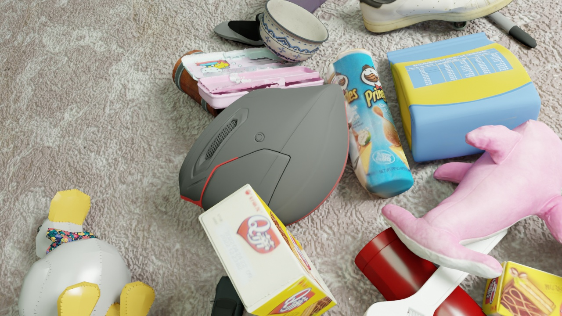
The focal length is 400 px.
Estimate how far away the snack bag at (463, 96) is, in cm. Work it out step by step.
Edge pixels: (400, 112), (532, 83)
True span parallel to the image plane ≈ 19.8 cm
Span in the image = √((532 − 400)² + (112 − 83)²) = 135 px
Distance = focal length × true span / span in the image = 400 × 19.8 / 135 = 58.7 cm
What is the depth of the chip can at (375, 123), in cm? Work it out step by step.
Edge pixels: (342, 52), (391, 196)
True span parallel to the image plane ≈ 22.9 cm
Span in the image = √((391 − 342)² + (196 − 52)²) = 152 px
Distance = focal length × true span / span in the image = 400 × 22.9 / 152 = 60.3 cm
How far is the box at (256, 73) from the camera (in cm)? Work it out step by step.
Edge pixels: (196, 81), (318, 73)
True span parallel to the image plane ≈ 20.2 cm
Span in the image = √((318 − 196)² + (81 − 73)²) = 122 px
Distance = focal length × true span / span in the image = 400 × 20.2 / 122 = 66.2 cm
